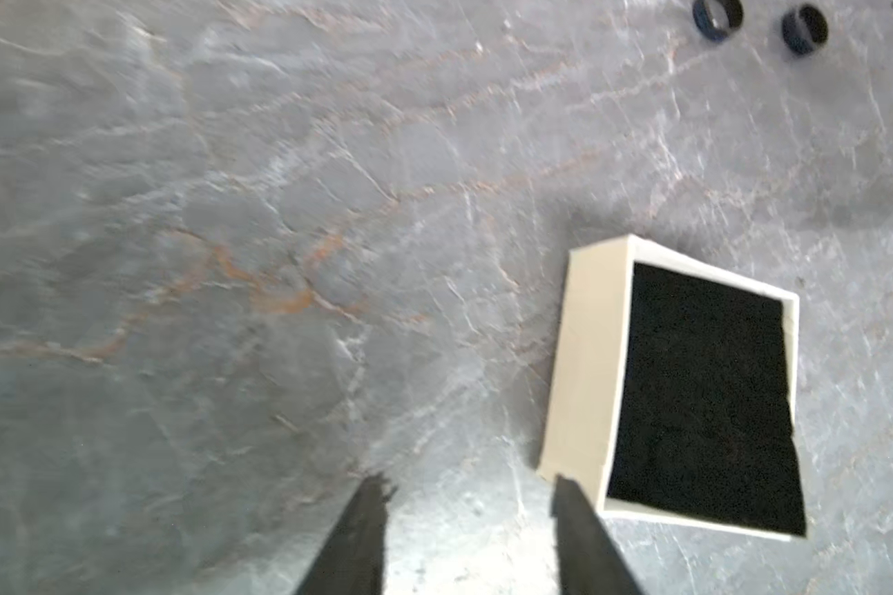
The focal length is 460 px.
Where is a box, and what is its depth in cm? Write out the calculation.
Position in the image: (676, 355)
Edge pixels: (554, 366), (794, 399)
Apparent size = √((794 − 554)² + (399 − 366)²) = 242 px
Real size ≈ 7.7 cm
Distance from the camera = focal length × real size ÷ apparent size = 460 × 7.7 ÷ 242 = 14.6 cm
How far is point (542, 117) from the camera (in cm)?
17.1
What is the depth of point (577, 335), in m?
0.149
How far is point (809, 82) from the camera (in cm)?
22.6
